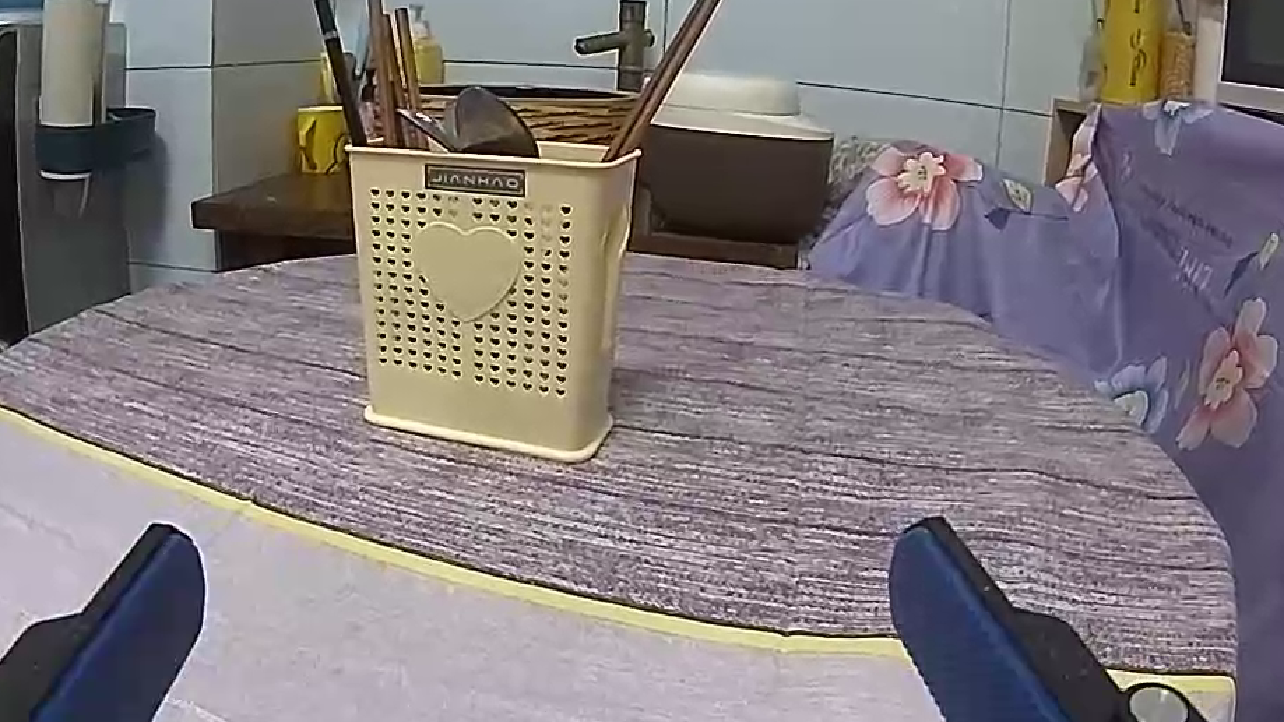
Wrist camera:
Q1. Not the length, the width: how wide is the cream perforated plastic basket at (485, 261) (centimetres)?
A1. About 13.6cm.

